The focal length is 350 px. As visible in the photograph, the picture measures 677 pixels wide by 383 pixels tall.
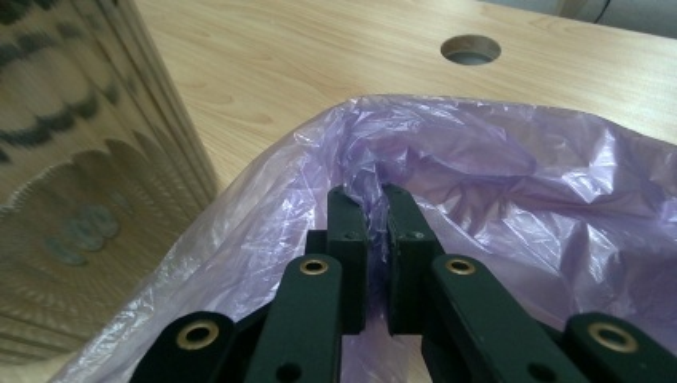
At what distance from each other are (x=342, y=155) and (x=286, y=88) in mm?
182

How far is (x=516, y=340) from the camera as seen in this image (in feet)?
0.167

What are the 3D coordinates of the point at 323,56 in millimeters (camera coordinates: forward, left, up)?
(319, 13, 124)

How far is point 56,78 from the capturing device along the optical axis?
0.114m

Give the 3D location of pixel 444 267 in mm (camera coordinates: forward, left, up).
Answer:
(69, -21, -15)

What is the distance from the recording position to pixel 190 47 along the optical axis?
36.2 centimetres

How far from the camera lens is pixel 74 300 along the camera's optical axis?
158 millimetres

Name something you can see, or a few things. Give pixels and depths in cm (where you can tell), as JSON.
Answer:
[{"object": "bin wall", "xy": [87, 198], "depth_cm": 14.3}, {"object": "purple plastic bag", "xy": [497, 182]}]

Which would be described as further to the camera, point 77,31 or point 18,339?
point 18,339

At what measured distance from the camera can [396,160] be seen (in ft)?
0.449

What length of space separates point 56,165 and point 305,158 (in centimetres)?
9.1

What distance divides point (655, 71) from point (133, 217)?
1.169 feet

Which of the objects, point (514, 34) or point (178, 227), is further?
point (514, 34)

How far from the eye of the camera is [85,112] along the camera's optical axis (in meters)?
0.127

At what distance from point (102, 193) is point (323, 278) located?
12.9cm

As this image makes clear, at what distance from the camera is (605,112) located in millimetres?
233

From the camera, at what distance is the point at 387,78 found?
0.285m

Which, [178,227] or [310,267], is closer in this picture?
[310,267]
